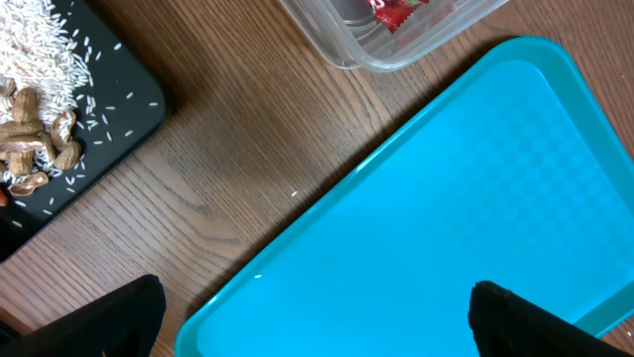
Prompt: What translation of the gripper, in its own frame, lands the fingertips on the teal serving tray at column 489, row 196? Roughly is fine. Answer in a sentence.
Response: In the end effector's own frame, reaching the teal serving tray at column 489, row 196 takes a move of 0.15 m to the right, 0.06 m down and 0.17 m forward.

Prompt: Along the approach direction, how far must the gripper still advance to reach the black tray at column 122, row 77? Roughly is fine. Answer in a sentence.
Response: Along the gripper's pointing direction, the black tray at column 122, row 77 lies ahead of the fingertips by 0.16 m.

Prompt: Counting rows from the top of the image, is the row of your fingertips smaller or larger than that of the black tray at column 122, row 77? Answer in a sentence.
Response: The row number is larger for the fingertips.

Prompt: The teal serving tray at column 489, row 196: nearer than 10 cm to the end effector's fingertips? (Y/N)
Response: N

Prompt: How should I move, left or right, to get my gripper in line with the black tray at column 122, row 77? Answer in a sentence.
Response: From the hand's current position, the black tray at column 122, row 77 is to the left.

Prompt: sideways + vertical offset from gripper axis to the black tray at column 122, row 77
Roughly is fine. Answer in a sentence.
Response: The alignment correction needed for the black tray at column 122, row 77 in the gripper frame is 0.14 m to the left and 0.04 m up.

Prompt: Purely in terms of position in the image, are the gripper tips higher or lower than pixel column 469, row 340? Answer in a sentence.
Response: In the image, the gripper tips appear higher than pixel column 469, row 340.

